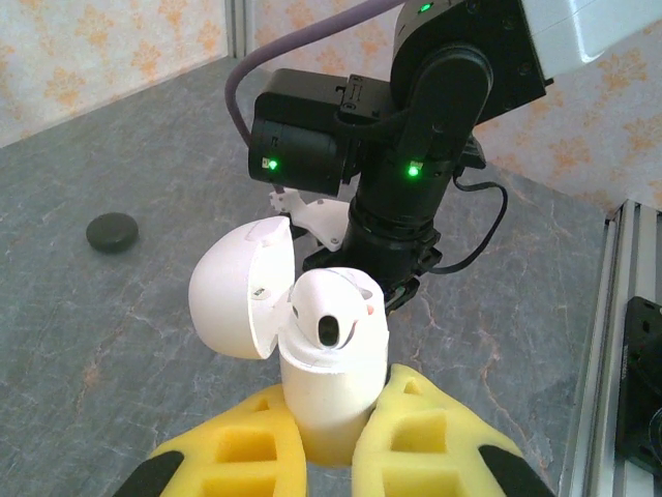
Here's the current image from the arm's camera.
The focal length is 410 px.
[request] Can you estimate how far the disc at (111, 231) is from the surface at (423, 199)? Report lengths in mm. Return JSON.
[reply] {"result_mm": 325}
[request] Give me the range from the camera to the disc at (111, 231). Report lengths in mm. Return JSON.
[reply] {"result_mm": 415}
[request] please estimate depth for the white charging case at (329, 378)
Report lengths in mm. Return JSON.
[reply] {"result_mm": 68}
